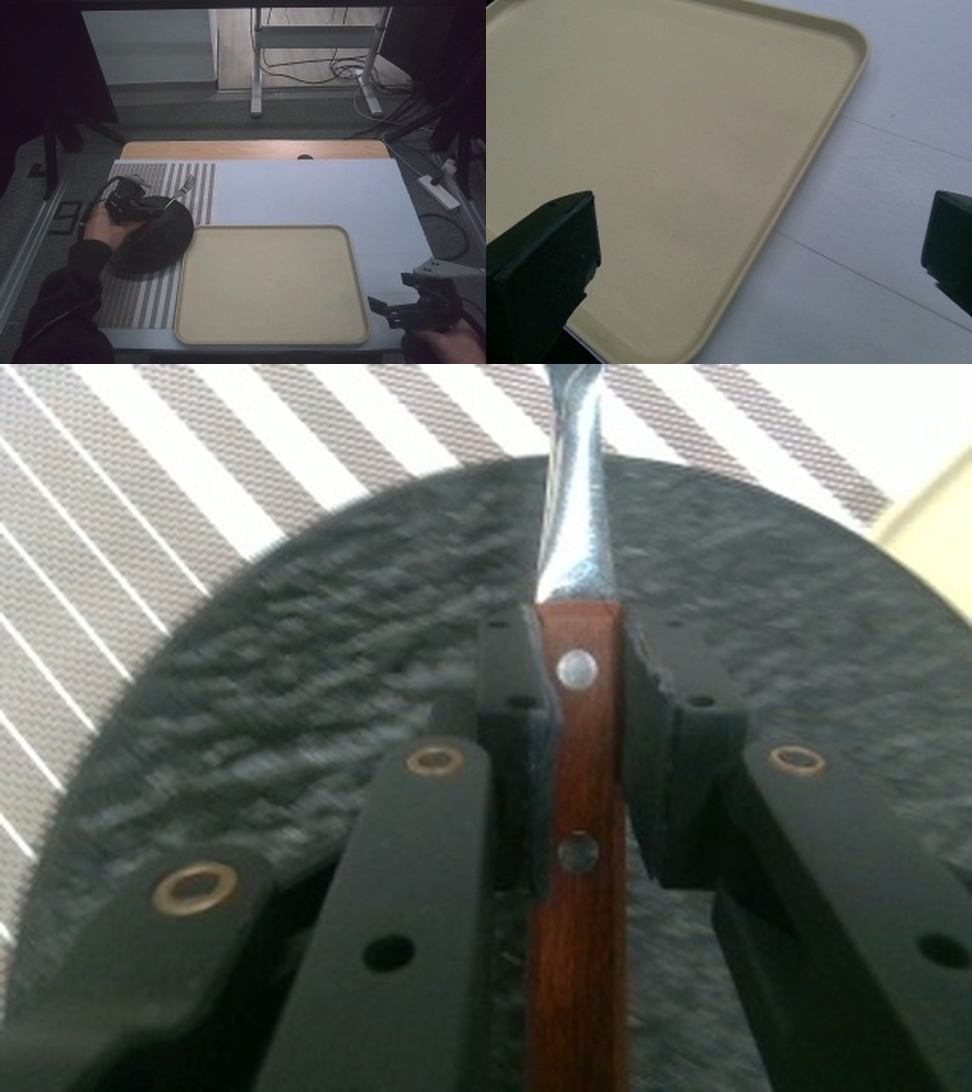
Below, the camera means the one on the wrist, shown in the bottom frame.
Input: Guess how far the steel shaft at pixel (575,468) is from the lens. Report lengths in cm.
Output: Maybe 10.9 cm.
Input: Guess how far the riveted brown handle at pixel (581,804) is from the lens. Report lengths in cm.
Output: Maybe 9.8 cm.
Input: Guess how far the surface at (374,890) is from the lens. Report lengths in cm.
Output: Maybe 6.1 cm.
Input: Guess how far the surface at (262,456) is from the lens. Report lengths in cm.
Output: Maybe 16.7 cm.
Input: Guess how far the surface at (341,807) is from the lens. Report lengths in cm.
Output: Maybe 13.7 cm.
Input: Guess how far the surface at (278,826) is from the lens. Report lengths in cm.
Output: Maybe 13.5 cm.
